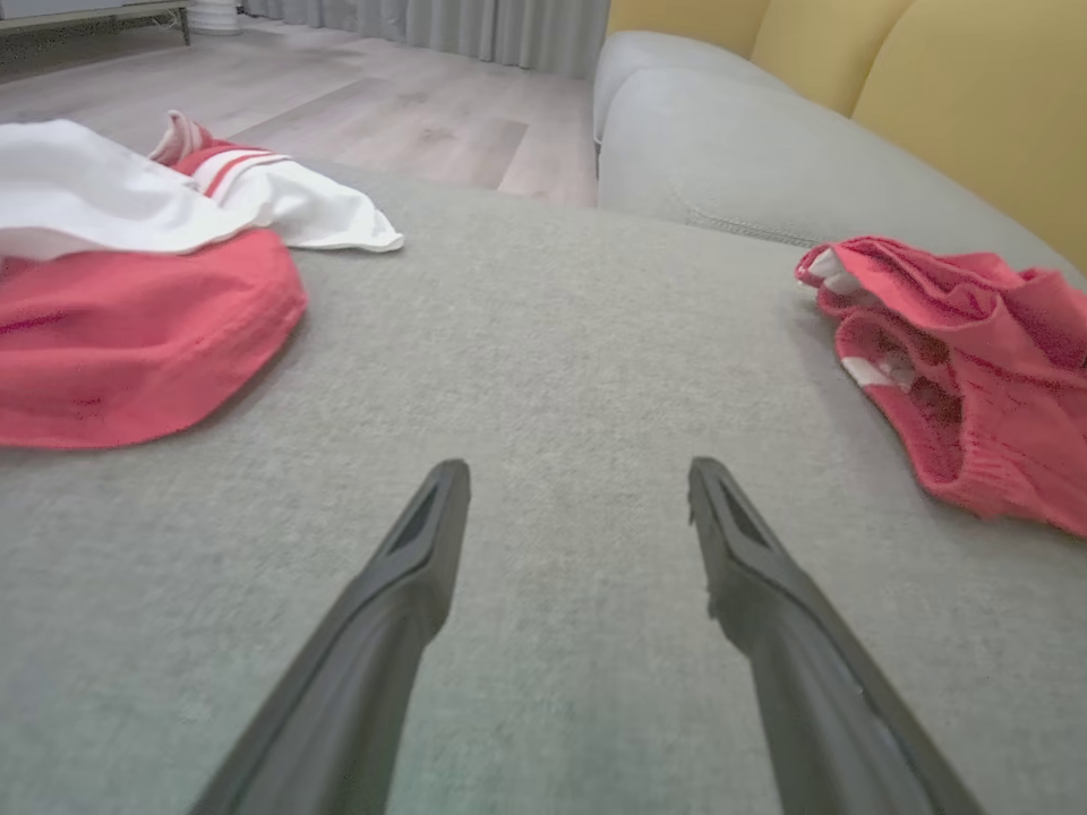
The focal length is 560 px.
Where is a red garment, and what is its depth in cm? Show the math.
Pixel: (1060, 409)
Opposite edges: (1024, 517), (1075, 291)
Size in the image = √((1075 - 1024)² + (517 - 291)²) = 232 px
Actual size ≈ 7.9 cm
Distance = focal length × actual size / size in the image = 560 × 7.9 / 232 = 19.1 cm
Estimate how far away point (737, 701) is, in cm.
13.4
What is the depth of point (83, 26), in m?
2.110
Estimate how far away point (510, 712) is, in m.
0.125
